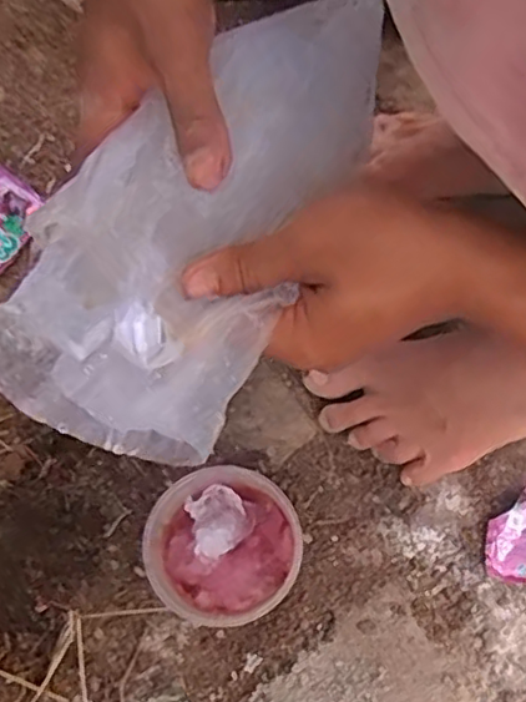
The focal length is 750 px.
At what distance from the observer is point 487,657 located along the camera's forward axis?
1.630 ft

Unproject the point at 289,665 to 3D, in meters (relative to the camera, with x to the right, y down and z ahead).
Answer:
(0.018, 0.220, 0.504)

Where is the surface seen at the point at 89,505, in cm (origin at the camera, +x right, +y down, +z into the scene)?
(-13.0, 11.7, 56.2)

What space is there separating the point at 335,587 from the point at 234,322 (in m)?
0.276

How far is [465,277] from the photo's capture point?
0.299 metres

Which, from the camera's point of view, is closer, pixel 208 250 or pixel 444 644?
pixel 208 250

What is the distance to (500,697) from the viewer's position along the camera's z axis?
486 mm

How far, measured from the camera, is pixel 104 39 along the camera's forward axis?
13.63 inches

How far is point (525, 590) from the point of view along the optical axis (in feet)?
1.699

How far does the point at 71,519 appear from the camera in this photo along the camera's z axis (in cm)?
56.2

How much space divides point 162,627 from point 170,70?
1.219ft

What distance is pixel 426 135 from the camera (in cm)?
61.9

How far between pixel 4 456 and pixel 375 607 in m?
0.304

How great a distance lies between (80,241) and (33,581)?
1.092 feet

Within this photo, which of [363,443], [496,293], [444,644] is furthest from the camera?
[363,443]

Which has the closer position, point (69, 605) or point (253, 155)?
point (253, 155)

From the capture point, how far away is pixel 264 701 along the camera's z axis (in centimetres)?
49.6

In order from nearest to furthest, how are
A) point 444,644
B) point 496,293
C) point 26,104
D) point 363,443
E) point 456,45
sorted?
point 456,45
point 496,293
point 444,644
point 363,443
point 26,104

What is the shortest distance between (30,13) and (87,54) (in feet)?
1.549

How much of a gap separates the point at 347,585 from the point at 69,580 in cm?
20.4

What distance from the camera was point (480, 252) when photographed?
0.974 feet

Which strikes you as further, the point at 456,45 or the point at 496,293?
the point at 496,293

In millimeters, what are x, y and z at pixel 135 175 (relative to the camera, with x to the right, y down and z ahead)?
(-53, -73, 332)
